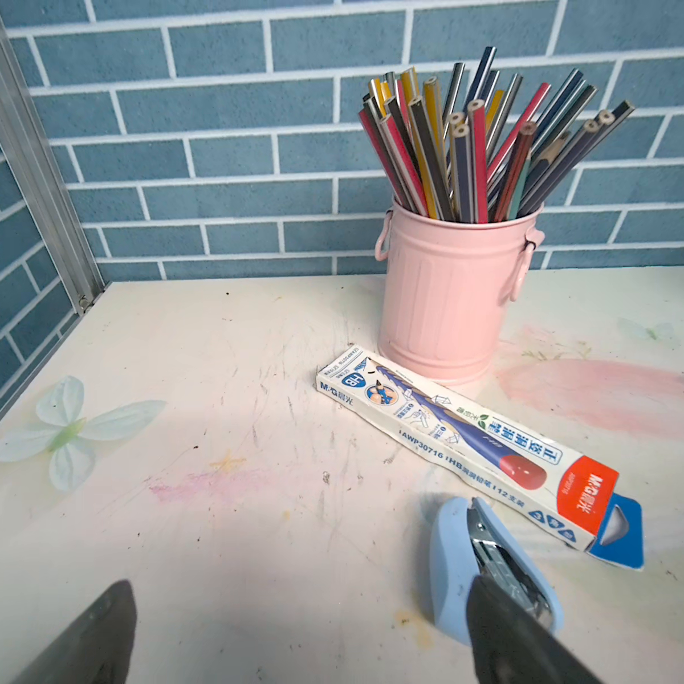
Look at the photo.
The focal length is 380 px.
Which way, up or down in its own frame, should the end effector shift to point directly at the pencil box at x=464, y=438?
down
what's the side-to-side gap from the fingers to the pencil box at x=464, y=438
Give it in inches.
right 4.1 inches
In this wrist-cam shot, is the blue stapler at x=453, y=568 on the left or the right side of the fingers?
right
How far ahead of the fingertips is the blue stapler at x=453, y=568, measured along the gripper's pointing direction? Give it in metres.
0.055 metres
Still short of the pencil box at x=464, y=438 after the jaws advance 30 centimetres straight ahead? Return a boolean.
false
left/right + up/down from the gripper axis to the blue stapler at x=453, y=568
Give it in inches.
right 2.7 inches; down 2.7 inches
